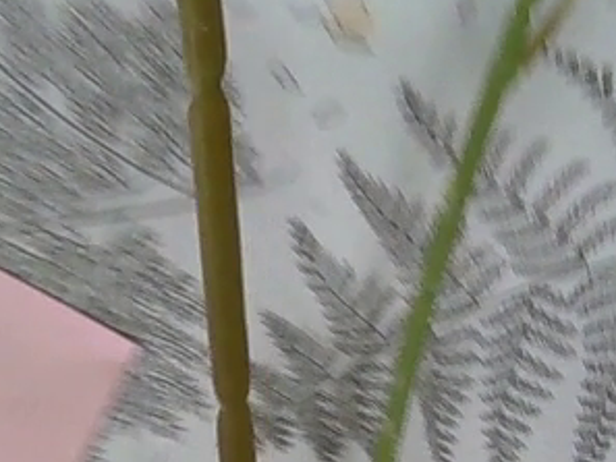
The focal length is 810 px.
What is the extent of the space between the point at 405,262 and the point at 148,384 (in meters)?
0.064

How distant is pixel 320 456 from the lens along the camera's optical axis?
18.0cm

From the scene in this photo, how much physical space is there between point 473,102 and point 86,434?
11.4 cm

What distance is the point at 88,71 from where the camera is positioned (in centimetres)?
18.3

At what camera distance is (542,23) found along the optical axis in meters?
0.185

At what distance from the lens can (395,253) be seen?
18.2 cm

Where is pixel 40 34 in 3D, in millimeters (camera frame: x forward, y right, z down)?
(183, -60, -44)

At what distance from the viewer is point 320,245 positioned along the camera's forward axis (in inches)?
7.16

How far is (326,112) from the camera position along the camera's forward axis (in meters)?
0.183

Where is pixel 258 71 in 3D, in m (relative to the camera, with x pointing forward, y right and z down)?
(0.183, -0.011, -0.035)

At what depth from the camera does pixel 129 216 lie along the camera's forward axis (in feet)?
0.595

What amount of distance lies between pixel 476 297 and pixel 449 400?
24 millimetres

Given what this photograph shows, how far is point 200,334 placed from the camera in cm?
18.1

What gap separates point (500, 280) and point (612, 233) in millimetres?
26

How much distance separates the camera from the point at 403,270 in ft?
0.597

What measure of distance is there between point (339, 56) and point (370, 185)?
0.094 ft

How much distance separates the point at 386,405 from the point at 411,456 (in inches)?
0.51

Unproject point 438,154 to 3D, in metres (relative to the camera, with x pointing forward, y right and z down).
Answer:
(0.183, 0.028, -0.016)
